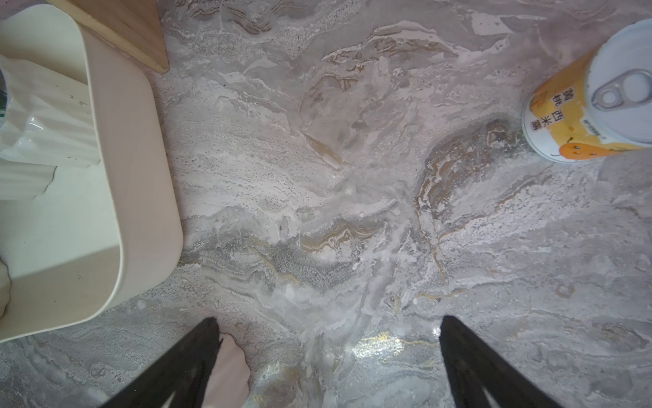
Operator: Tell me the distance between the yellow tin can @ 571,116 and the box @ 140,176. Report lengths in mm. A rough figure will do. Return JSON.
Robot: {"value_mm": 350}
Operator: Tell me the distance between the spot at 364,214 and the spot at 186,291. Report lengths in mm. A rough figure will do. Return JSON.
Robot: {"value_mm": 211}
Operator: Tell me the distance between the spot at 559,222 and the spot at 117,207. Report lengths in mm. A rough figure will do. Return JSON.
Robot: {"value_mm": 369}
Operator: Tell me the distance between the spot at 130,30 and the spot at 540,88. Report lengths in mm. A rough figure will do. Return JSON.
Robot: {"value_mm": 380}
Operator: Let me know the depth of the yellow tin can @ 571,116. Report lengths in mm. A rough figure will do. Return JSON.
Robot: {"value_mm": 163}
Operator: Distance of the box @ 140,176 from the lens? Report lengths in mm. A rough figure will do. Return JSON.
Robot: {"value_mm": 209}
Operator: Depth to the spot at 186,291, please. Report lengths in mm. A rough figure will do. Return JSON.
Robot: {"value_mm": 253}
